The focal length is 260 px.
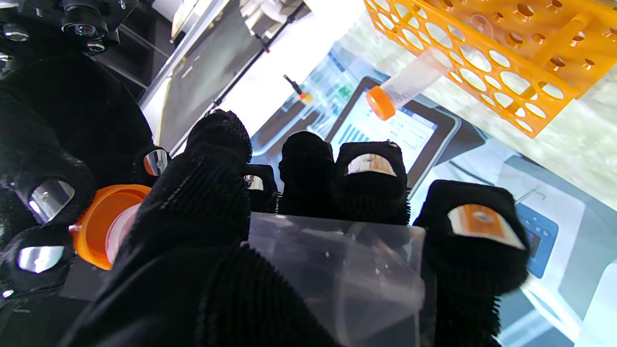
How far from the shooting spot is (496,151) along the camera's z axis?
1.954 ft

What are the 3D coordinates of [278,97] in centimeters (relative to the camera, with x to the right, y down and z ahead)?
(-11.8, -32.6, 114.5)

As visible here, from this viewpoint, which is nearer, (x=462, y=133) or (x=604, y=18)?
(x=604, y=18)

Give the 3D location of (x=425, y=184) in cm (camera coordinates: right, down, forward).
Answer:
(30.1, 2.9, 65.8)

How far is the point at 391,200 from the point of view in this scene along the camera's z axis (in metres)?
0.100

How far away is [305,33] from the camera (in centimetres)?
123.7

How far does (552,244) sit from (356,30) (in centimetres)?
59.8

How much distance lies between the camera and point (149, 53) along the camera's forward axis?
13.195 ft

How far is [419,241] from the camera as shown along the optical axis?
7.8 centimetres

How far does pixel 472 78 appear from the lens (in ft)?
0.781

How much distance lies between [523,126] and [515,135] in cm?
22.4

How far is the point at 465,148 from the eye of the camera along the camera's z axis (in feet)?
2.101

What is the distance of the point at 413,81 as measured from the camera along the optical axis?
0.254 meters

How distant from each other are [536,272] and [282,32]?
1.415 metres

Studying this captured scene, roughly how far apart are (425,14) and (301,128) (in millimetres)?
820

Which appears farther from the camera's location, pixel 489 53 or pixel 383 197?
pixel 489 53

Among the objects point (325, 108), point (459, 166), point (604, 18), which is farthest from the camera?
point (325, 108)

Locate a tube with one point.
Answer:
(337, 269)
